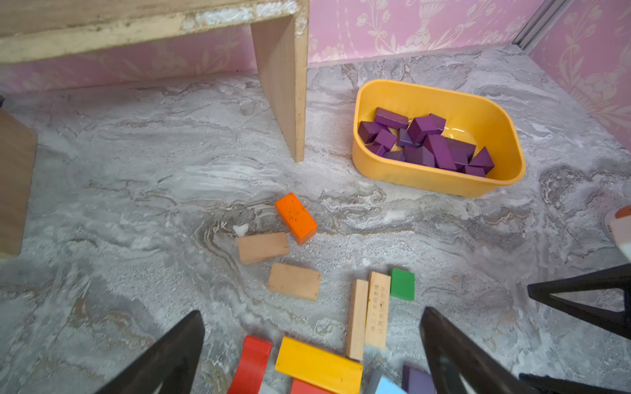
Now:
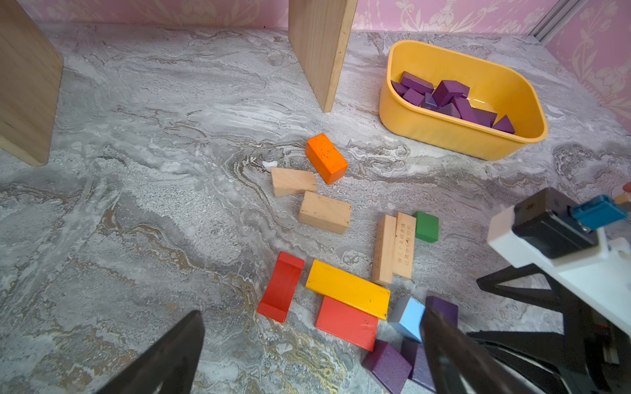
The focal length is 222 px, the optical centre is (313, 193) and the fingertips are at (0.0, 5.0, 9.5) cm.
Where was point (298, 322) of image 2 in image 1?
out of view
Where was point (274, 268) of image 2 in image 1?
[242, 352]
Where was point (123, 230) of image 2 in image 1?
[93, 320]
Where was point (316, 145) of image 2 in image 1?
[285, 207]
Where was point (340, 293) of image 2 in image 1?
[310, 373]
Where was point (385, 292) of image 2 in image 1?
[357, 368]
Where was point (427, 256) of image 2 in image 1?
[404, 317]
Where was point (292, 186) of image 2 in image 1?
[260, 254]
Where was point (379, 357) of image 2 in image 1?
out of view
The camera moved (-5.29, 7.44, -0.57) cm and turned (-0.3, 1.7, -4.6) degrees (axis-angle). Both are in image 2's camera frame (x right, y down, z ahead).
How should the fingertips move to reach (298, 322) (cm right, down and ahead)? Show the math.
Same point in image 1: out of view, so can't triangulate
Depth by eye ≈ 23.3 cm
Right of the camera ≈ -1.6 cm
Down from the camera ≈ 12.8 cm
From the fingertips = (right, down, depth) - fingertips = (-1.6, 12.8, 23.3) - (0.0, 5.0, 9.5) = (-1.6, 7.8, 13.8) cm
If I closed now, would that point be between the fingertips? no
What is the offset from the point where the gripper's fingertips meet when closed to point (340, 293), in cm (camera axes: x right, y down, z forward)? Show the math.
Same point in image 1: (310, 373)
Lens distortion: small
Corrected for the turn = (310, 373) rotated by (0.3, -1.7, 4.6) degrees = (289, 370)
Disparity in y = 370 - 293 = 77 px
Pixels from centre = 370 - 193 = 177 px
Depth = (focal length · move down - pixels from centre · move ahead) / disparity = (222 · 7.44 - 177 · (-0.57)) / 77 = (1651.68 - (-100.89)) / 77 = 1752.57 / 77 = 22.8 cm
Right of the camera ≈ 2.9 cm
Down from the camera ≈ 9.6 cm
From the fingertips = (right, down, depth) - fingertips = (2.9, 9.6, 22.8) - (0.0, 5.0, 9.5) = (2.9, 4.6, 13.3) cm
If I closed now, would that point be between the fingertips? no
